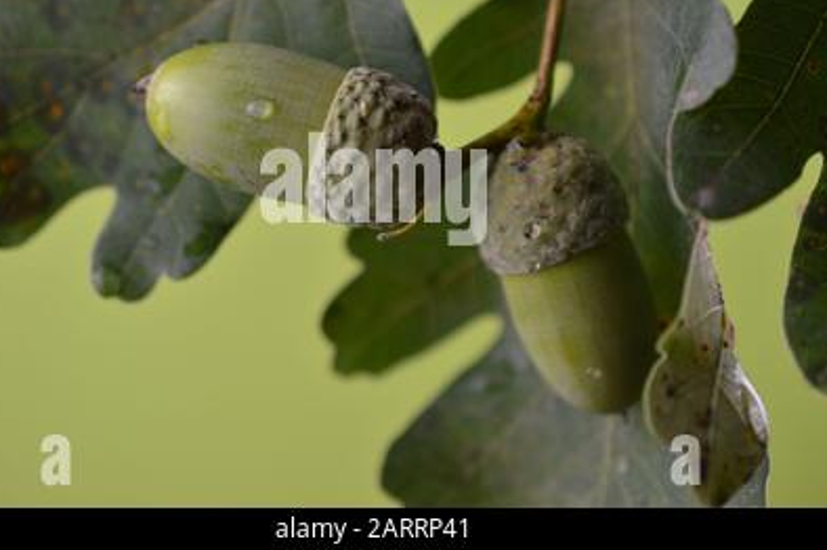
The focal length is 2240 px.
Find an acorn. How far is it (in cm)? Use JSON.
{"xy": [280, 114], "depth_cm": 22.0}
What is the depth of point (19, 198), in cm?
25.4
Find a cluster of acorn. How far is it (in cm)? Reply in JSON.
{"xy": [527, 200], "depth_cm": 22.6}
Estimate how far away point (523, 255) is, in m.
0.23
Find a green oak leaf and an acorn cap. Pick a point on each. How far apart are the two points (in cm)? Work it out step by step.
Green oak leaf: at (529, 448), depth ≈ 28.4 cm
Acorn cap: at (370, 129), depth ≈ 21.7 cm
Offset across the image ≈ 4.3 cm
Depth offset = 28.4 − 21.7 = 6.7 cm
Distance = √(offset across the image² + depth offset²) = √(4.3² + 6.7²) = 8.0 cm
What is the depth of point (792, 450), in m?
0.38
